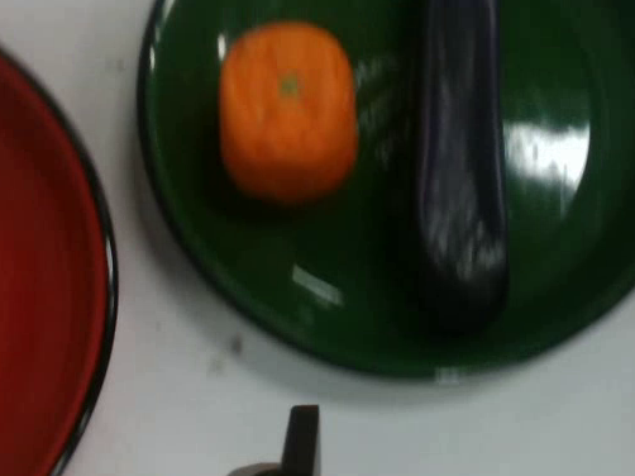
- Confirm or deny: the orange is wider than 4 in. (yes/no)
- no
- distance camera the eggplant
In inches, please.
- 11.4 in
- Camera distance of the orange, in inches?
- 10.9 in
